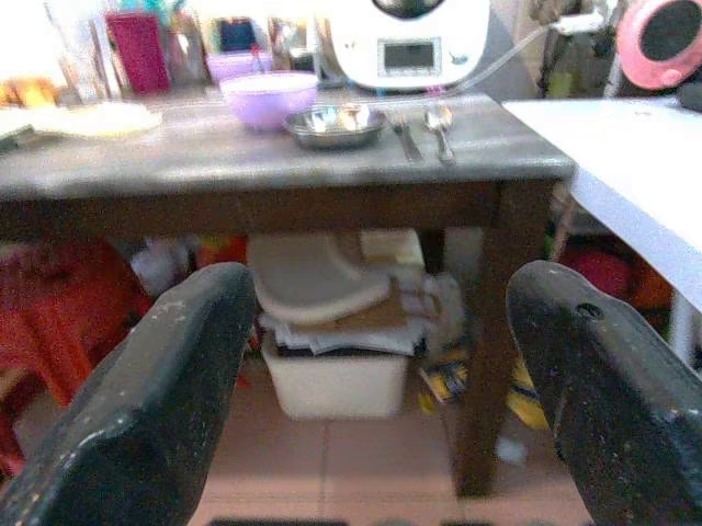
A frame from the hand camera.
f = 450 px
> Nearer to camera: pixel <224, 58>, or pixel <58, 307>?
pixel <58, 307>
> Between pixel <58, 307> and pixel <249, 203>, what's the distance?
47 cm
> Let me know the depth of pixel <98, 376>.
6 cm
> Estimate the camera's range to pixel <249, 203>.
50 cm
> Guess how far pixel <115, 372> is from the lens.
6 cm
